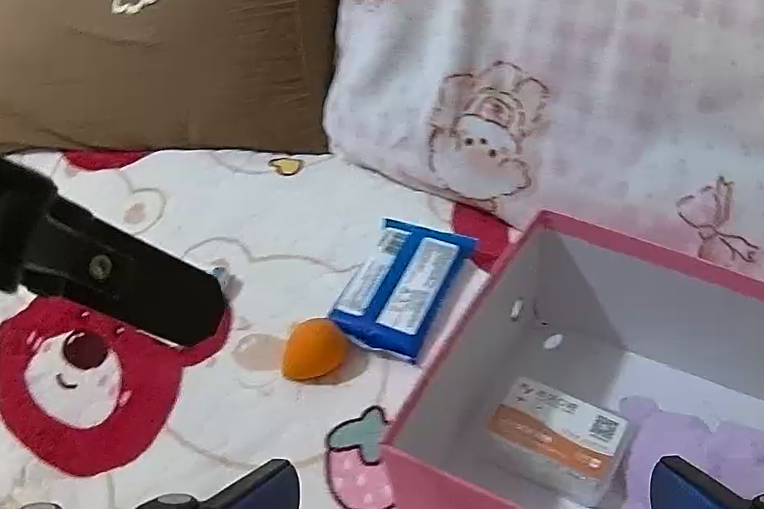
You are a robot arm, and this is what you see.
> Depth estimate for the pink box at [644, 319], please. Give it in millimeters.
424 millimeters
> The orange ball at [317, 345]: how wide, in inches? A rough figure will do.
2 inches
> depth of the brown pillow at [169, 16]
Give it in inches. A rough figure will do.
21 inches
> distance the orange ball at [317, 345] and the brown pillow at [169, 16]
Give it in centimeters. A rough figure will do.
41 centimeters
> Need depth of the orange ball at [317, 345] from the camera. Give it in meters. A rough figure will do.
0.43 meters
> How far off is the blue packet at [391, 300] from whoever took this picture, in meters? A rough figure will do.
0.46 meters
